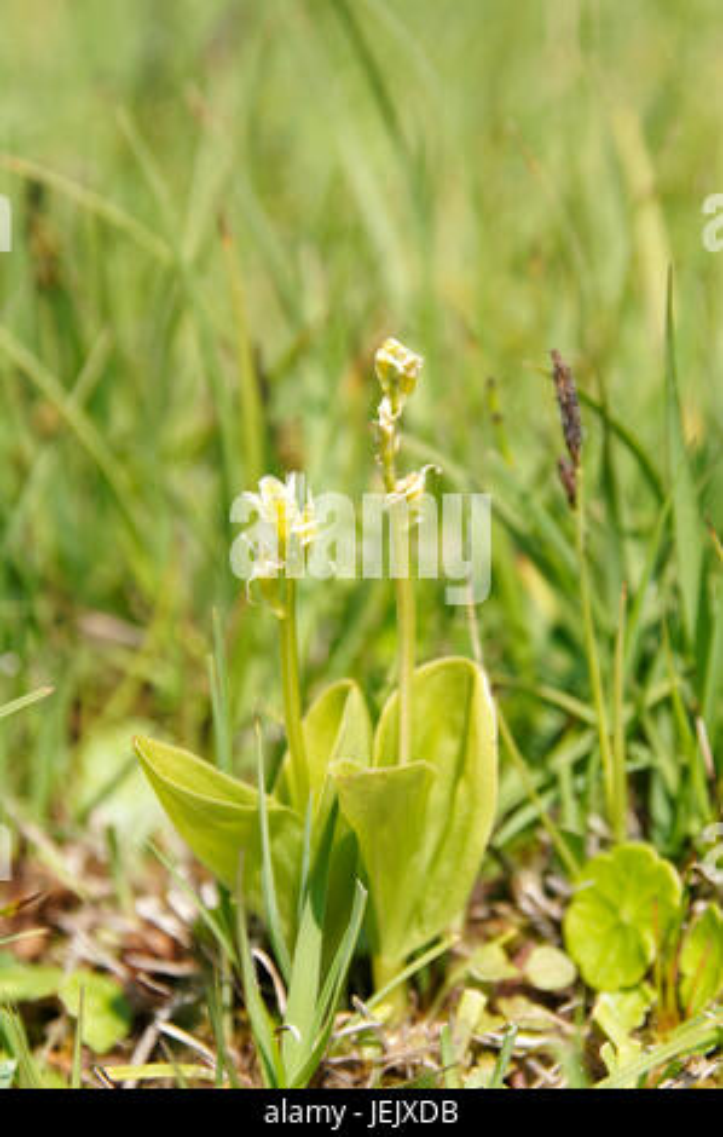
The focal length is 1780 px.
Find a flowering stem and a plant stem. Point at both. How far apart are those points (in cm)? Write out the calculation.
Flowering stem: at (402, 610), depth ~ 26.9 cm
Plant stem: at (593, 666), depth ~ 28.3 cm
Offset in the image plane ~ 3.2 cm
Depth offset = 28.3 - 26.9 = 1.4 cm
Straight-line distance = sqrt(offset in the image plane**2 + depth offset**2) = sqrt(3.2**2 + 1.4**2) = 3.5 cm
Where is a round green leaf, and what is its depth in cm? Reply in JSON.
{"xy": [620, 915], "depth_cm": 29.1}
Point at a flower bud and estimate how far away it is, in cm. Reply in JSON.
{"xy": [397, 371], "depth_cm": 25.8}
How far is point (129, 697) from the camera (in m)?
0.378
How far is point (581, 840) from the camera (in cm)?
30.4
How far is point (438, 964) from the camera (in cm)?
30.4
